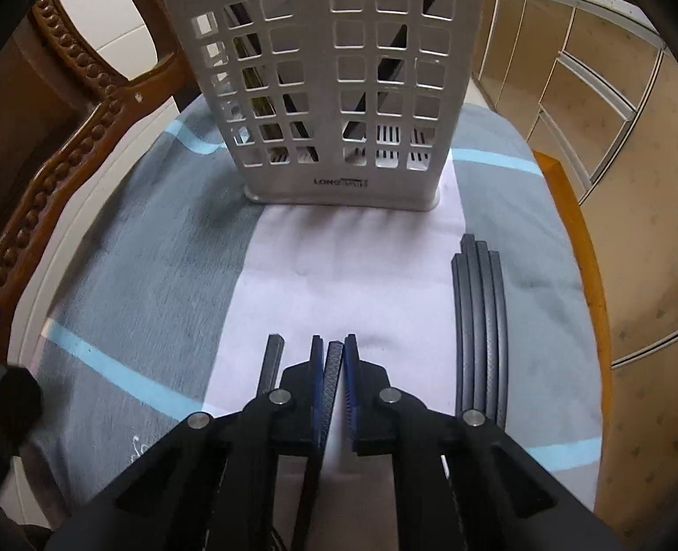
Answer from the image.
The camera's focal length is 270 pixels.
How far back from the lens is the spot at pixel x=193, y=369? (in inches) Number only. 4.9
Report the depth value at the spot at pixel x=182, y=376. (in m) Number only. 0.122
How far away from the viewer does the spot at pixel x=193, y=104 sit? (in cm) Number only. 20.0
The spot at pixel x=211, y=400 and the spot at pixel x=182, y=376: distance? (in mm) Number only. 23
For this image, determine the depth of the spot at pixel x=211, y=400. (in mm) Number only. 116
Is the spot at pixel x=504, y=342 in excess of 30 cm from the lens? no
